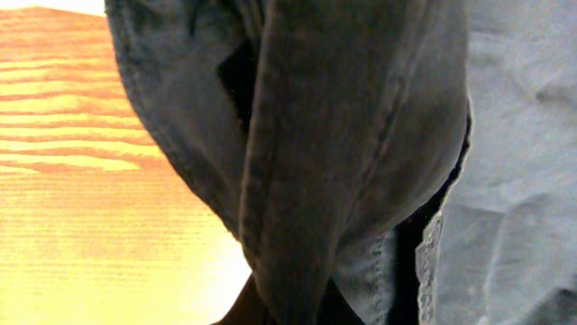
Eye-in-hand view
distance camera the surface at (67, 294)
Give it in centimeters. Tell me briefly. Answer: From where the picture was taken, the surface at (67, 294) is about 21 centimeters away.
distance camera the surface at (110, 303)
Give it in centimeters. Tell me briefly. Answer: From where the picture was taken, the surface at (110, 303) is about 21 centimeters away.
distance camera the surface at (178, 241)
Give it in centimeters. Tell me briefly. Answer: From where the picture was taken, the surface at (178, 241) is about 21 centimeters away.
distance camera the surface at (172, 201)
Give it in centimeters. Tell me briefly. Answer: From where the picture was taken, the surface at (172, 201) is about 21 centimeters away.
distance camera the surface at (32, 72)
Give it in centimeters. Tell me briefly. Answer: From where the picture was taken, the surface at (32, 72) is about 21 centimeters away.
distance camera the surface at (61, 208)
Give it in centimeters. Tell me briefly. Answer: From where the picture was taken, the surface at (61, 208) is about 21 centimeters away.
